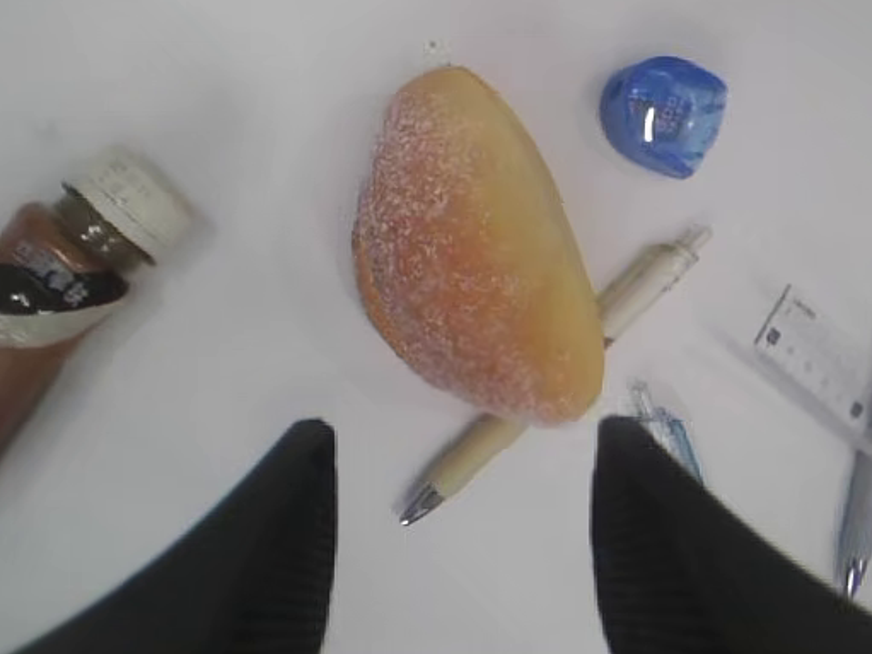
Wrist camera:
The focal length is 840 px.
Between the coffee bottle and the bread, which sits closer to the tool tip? The bread
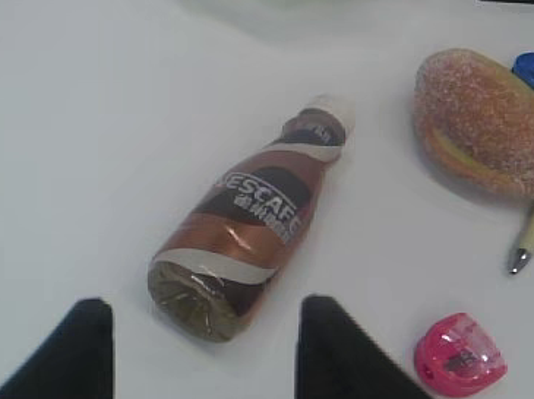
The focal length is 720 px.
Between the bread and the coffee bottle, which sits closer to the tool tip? The coffee bottle
